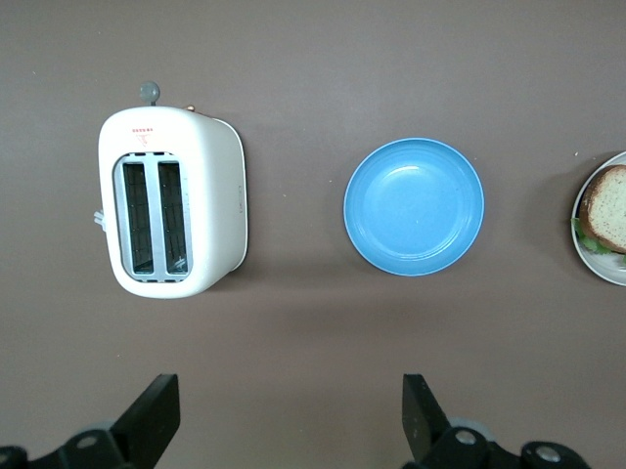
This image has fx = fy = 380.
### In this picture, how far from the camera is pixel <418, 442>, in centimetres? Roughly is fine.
Roughly 13 cm.

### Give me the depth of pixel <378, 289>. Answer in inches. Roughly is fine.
Roughly 23 in.

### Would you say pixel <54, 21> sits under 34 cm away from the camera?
Nope.

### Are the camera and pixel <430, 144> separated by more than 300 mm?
Yep.

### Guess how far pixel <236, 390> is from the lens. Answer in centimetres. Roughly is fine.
Roughly 64 cm.

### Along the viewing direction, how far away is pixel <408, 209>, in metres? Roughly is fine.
Roughly 0.56 m.

